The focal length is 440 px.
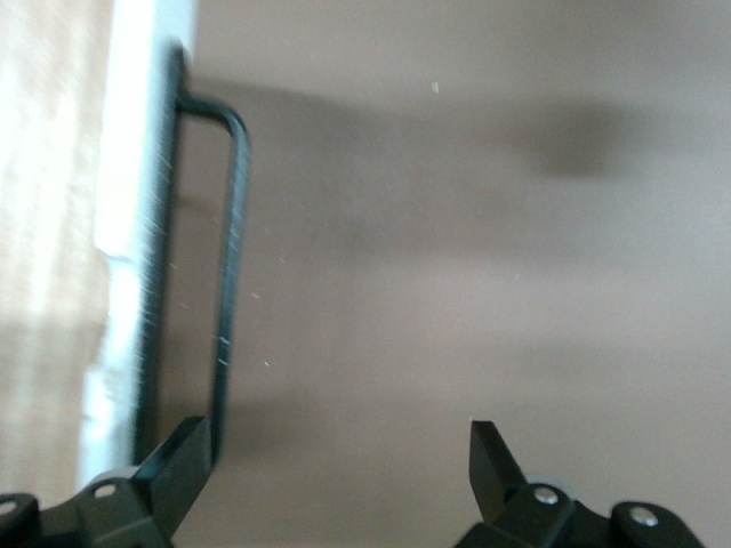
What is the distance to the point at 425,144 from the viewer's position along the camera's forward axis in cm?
35.1

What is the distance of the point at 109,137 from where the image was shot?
19.9cm

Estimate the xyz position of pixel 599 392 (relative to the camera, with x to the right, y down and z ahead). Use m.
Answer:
(0.203, 0.100, 0.389)

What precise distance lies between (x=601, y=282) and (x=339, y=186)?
0.791 feet

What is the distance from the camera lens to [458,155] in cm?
35.6

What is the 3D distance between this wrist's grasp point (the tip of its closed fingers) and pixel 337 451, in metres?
0.20

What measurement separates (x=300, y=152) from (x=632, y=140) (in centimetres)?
28.6

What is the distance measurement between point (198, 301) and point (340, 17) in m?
0.24

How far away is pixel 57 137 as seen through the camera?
8.25 inches

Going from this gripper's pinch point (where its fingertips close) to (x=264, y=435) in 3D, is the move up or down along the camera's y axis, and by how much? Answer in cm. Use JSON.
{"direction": "down", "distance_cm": 5.8}

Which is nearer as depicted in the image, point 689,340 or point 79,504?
point 79,504

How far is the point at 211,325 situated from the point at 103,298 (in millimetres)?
120

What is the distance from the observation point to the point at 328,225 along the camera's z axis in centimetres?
34.0

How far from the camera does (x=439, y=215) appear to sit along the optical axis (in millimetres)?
356

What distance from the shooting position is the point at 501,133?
0.36 m

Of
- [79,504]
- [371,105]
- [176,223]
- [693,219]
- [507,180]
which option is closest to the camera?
[79,504]

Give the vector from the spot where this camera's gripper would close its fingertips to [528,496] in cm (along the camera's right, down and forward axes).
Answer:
(4.9, -0.9, -5.7)

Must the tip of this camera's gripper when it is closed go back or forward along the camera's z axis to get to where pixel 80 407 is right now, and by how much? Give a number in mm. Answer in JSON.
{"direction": "forward", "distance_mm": 48}

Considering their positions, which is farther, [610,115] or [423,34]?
[610,115]

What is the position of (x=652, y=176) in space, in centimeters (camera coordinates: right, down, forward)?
(25.1, -9.1, 38.8)

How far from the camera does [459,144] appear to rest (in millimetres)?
356

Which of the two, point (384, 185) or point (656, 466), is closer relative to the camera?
point (384, 185)

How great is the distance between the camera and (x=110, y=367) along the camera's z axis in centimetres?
20.1

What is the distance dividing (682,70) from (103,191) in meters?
0.46

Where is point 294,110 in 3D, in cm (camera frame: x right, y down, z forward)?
(-5.6, -12.7, 33.1)

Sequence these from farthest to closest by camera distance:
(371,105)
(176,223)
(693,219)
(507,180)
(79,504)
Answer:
(693,219) → (507,180) → (371,105) → (176,223) → (79,504)

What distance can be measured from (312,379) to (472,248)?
16.6 centimetres
